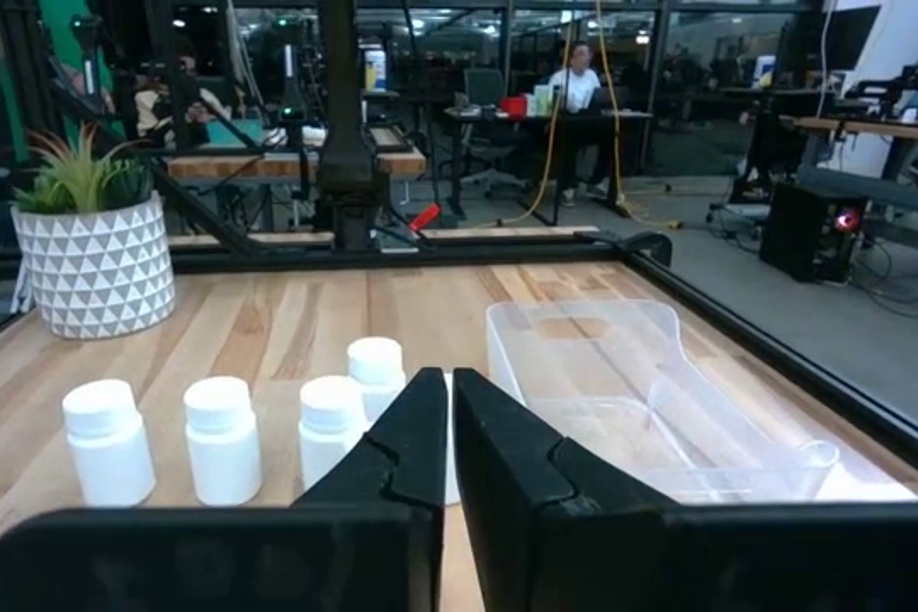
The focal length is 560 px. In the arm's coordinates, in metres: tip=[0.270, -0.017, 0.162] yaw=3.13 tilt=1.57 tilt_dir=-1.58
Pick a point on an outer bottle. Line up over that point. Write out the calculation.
Outer bottle: at (223, 430)
Where the gripper would land: below the picture
Offset right in the picture: about -0.120 m
Offset up in the picture: about 0.170 m
Picture right, in the arm's axes = (cos(yaw), sin(yaw)) = (cos(3.13), sin(3.13)) = (-1.000, 0.012)
Picture up, in the arm's axes = (-sin(yaw), cos(yaw)) = (-0.012, -1.000)
Move = offset right * picture right + offset up * picture up = -0.120 * (-1.000, 0.012) + 0.170 * (-0.012, -1.000) = (0.118, -0.171) m
Target = tip + move = (0.270, -0.017) + (0.118, -0.171) = (0.388, -0.188) m
Length of the move = sqrt(0.118^2 + (-0.171)^2) = 0.208 m
Already lined up (within 0.02 m)? 0.208 >= 0.02, so no
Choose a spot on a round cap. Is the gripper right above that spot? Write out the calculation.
Round cap: at (97, 405)
Where the gripper would land: below the picture
Offset right in the picture: about -0.188 m
Offset up in the picture: about 0.170 m
Picture right, in the arm's axes = (cos(yaw), sin(yaw)) = (cos(3.13), sin(3.13)) = (-1.000, 0.012)
Picture up, in the arm's axes = (-sin(yaw), cos(yaw)) = (-0.012, -1.000)
Move = offset right * picture right + offset up * picture up = -0.188 * (-1.000, 0.012) + 0.170 * (-0.012, -1.000) = (0.186, -0.172) m
Target = tip + move = (0.270, -0.017) + (0.186, -0.172) = (0.456, -0.189) m
Length of the move = sqrt(0.186^2 + (-0.172)^2) = 0.253 m
Lined up (within 0.02 m)? 0.253 >= 0.02, so no
